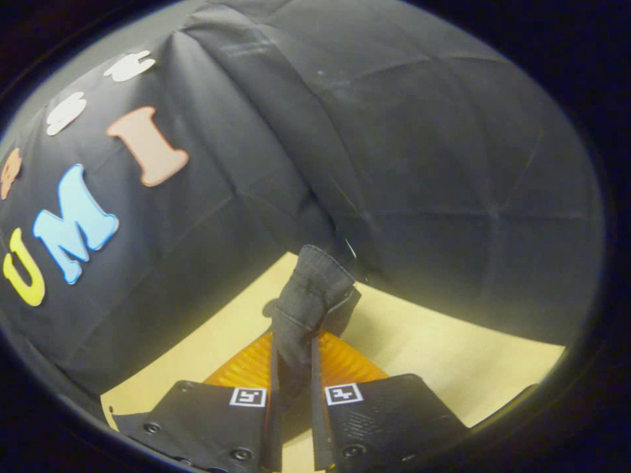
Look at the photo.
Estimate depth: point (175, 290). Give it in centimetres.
Close to 50.9 cm.

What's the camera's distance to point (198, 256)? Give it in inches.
Roughly 21.9 in.

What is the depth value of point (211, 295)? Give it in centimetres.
It's about 58.3 cm away.

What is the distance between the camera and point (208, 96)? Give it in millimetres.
That's 454 mm.

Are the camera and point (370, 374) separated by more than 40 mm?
Yes.

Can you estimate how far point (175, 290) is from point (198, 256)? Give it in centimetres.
Looks like 14.4 cm.

